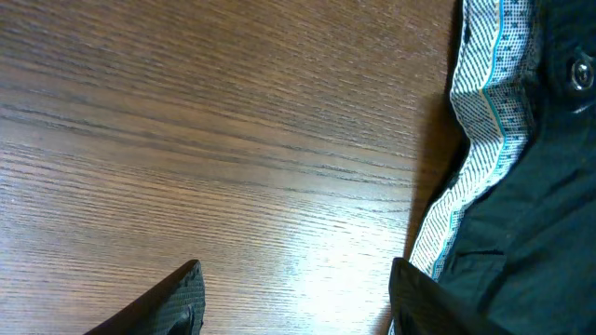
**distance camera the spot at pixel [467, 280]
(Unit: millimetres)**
207 mm.

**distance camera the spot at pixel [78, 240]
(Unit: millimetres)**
130 mm.

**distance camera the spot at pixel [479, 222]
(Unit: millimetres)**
186 mm.

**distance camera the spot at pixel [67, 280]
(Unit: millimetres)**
135 mm.

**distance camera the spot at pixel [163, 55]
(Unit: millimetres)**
114 mm.

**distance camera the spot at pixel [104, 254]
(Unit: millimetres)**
135 mm.

